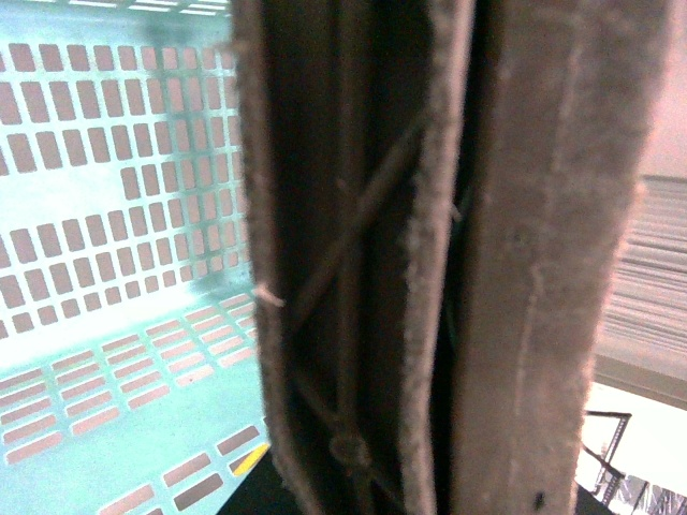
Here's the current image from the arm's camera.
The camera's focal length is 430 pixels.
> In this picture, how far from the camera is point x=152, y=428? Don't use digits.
twenty-four centimetres
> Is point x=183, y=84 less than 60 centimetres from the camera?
yes
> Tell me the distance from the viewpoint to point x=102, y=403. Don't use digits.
twenty-six centimetres
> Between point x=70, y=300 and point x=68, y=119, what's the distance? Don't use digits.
twelve centimetres
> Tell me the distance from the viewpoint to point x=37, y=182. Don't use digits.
twenty-five centimetres
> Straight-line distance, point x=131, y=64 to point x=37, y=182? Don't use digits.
nine centimetres
